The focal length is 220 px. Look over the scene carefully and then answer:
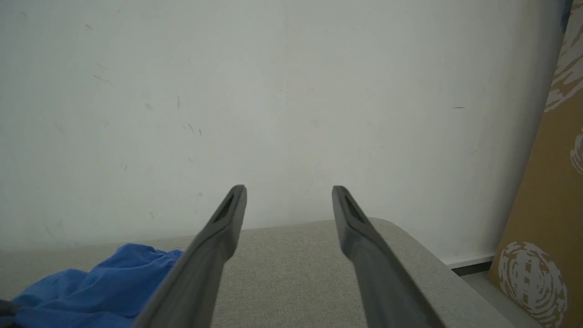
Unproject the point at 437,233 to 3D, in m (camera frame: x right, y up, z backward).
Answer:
(0.462, -0.221, -0.700)

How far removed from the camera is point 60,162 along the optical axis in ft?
1.595

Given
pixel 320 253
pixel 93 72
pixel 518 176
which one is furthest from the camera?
pixel 518 176

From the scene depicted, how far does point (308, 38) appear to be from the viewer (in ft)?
1.538

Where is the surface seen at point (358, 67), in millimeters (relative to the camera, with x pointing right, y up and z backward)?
(151, 216, -501)

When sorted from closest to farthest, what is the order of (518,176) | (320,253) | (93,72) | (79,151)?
(320,253)
(93,72)
(79,151)
(518,176)

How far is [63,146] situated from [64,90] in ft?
0.409

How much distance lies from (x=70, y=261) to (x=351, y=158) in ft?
1.987

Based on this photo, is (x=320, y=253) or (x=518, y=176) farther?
(x=518, y=176)

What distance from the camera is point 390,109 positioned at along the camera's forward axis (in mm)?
544

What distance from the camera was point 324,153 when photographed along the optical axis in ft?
1.845

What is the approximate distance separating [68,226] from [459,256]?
1153 mm

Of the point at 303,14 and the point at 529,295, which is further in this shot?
the point at 529,295

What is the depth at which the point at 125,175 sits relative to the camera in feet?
1.692

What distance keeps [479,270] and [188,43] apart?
1.093 m

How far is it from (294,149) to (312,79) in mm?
164

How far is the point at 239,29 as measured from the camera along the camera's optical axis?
44.7cm

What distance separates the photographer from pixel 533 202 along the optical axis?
1.836 ft

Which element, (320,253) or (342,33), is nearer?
(320,253)

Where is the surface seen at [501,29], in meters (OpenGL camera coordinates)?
(0.506, 0.322, -0.511)

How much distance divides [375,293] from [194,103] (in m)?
0.506

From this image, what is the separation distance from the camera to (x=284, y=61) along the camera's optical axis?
1.566 ft

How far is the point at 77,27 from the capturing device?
0.408 m
